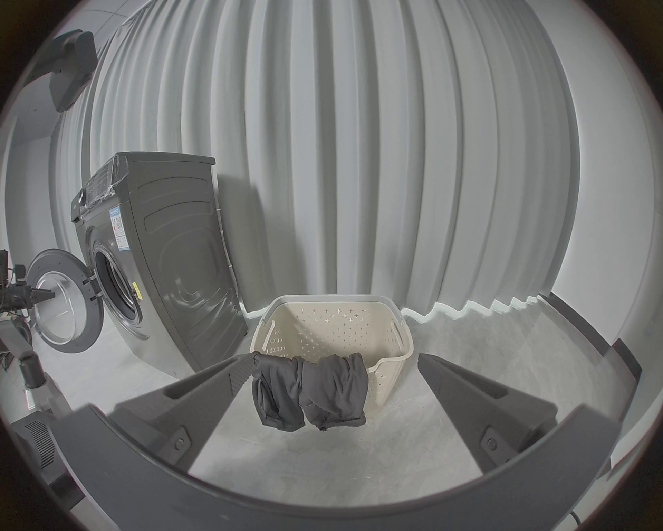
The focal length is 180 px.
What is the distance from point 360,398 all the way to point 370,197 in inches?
28.50

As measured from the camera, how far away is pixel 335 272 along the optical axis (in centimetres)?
94.5

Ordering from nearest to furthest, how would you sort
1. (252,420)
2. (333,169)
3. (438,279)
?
1. (252,420)
2. (333,169)
3. (438,279)

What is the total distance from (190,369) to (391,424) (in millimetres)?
730

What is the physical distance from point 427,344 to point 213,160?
1.259 m

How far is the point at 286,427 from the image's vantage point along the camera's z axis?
0.349 m

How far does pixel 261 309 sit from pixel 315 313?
589 millimetres

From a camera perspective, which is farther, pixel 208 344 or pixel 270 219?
pixel 270 219

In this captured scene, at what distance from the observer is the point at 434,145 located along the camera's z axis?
640 millimetres

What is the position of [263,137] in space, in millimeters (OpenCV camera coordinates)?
(-290, -542, 632)

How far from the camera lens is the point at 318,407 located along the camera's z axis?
1.120ft

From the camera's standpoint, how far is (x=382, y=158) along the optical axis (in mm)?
709

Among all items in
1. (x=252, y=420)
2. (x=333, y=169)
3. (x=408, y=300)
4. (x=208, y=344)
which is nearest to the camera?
(x=252, y=420)

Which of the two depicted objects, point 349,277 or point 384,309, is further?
point 349,277

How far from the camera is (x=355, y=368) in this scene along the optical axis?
1.157 ft

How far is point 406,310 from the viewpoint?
102.6cm

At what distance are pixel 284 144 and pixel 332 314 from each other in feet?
2.465

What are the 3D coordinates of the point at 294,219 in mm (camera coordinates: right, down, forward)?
(-189, -227, 868)

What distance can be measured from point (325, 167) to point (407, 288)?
2.458ft

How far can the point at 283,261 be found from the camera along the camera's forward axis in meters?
0.898

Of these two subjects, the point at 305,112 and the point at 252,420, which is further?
the point at 305,112

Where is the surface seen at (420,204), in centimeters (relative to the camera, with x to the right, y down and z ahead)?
(41.7, -28.7, 77.5)

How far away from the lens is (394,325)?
1.687ft
